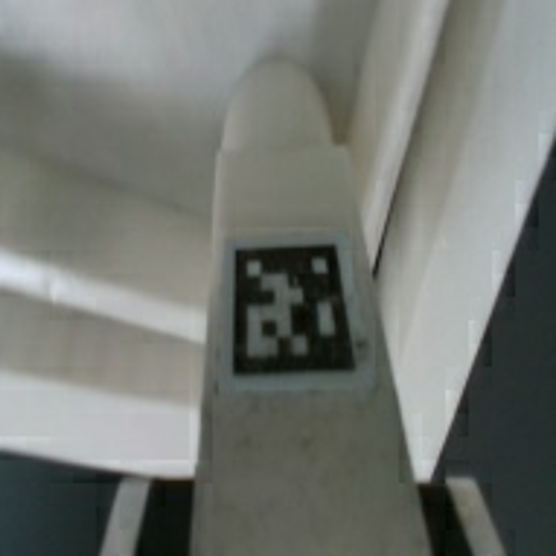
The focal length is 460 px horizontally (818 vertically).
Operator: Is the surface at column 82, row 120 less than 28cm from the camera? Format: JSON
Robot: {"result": true}
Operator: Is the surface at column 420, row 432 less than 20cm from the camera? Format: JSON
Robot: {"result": true}
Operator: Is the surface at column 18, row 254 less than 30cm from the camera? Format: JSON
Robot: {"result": true}
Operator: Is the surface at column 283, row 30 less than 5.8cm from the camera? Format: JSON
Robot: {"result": false}
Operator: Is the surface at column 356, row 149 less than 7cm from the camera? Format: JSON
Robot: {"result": false}
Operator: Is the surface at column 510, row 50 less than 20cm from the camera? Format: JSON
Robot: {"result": true}
